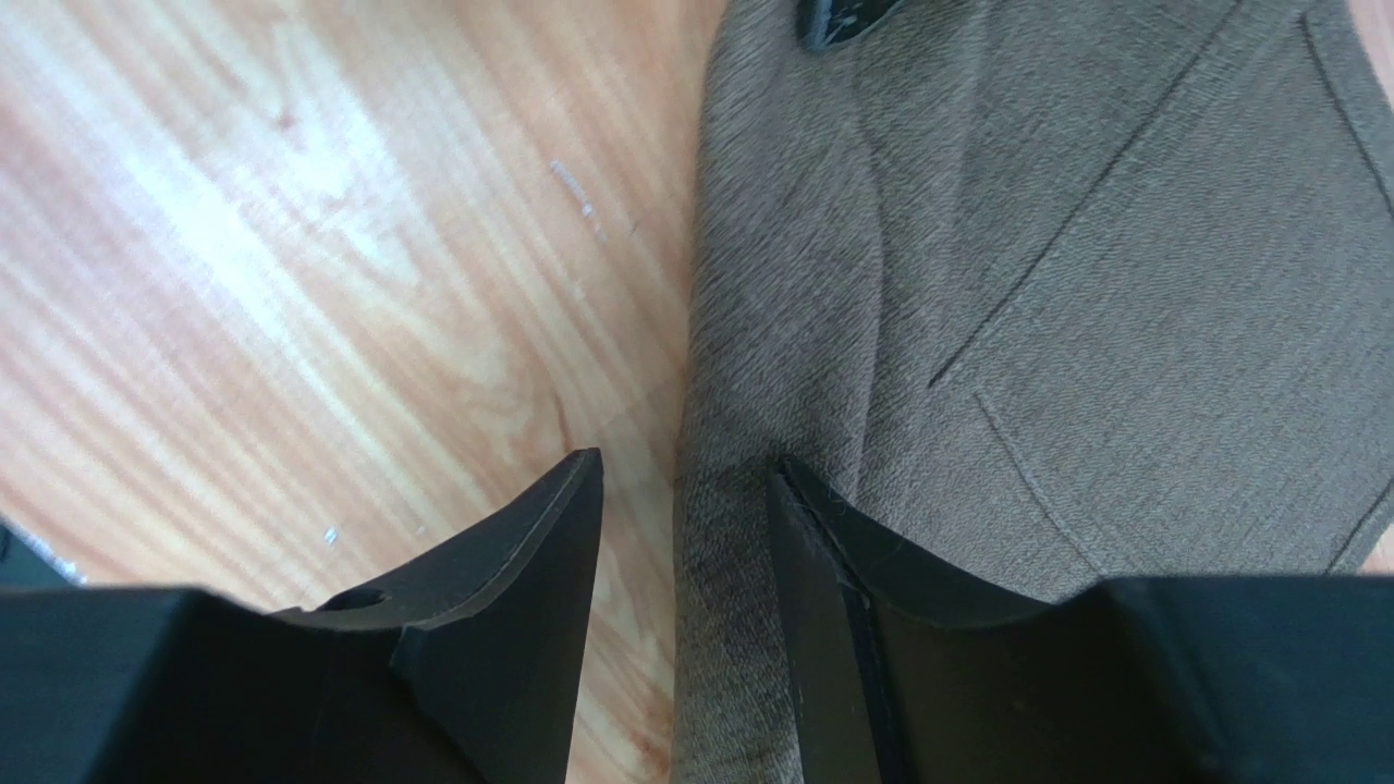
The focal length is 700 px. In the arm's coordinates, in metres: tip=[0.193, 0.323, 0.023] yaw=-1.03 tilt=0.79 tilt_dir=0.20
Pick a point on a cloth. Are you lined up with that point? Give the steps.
Cloth: at (1042, 319)
Going straight down, the gripper lands at: (677, 464)
Offset right in the image ~ 0.099 m
Offset up in the image ~ 0.029 m
Image right, in the arm's axes = (cos(yaw), sin(yaw)) = (cos(-1.03), sin(-1.03)) = (0.515, -0.857)
Image up, in the arm's axes = (-sin(yaw), cos(yaw)) = (0.857, 0.515)
Move = offset right * image right + offset up * image up = 0.099 * (0.515, -0.857) + 0.029 * (0.857, 0.515) = (0.076, -0.070) m
New position = tip + move = (0.193, 0.323) + (0.076, -0.070) = (0.269, 0.253) m
Distance to move = sqrt(0.076**2 + (-0.070)**2) = 0.103 m
Lined up (within 0.02 m)? 0.103 >= 0.02, so no
